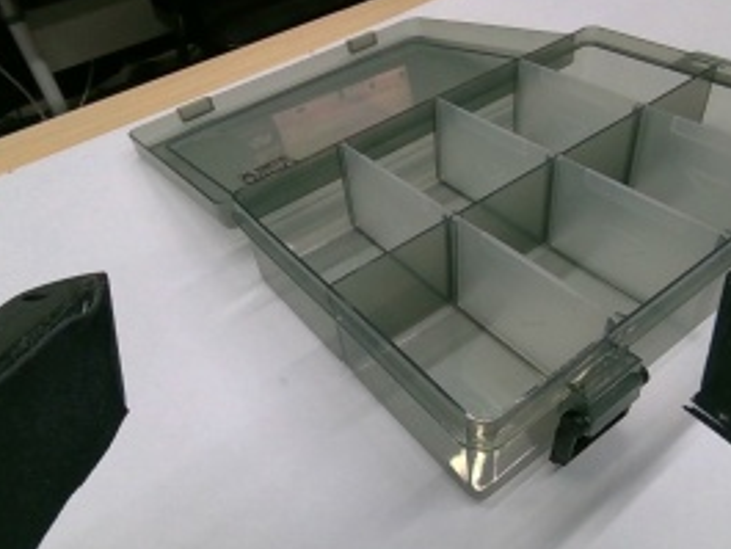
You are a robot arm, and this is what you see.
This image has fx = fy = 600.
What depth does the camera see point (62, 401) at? 3.0 in
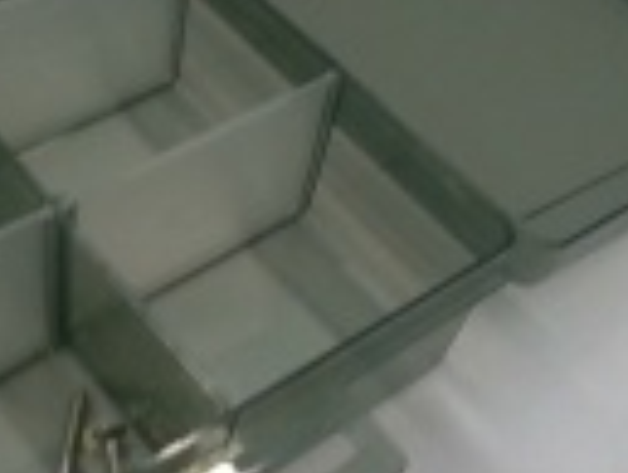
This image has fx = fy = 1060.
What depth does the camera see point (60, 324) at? 7.8 in
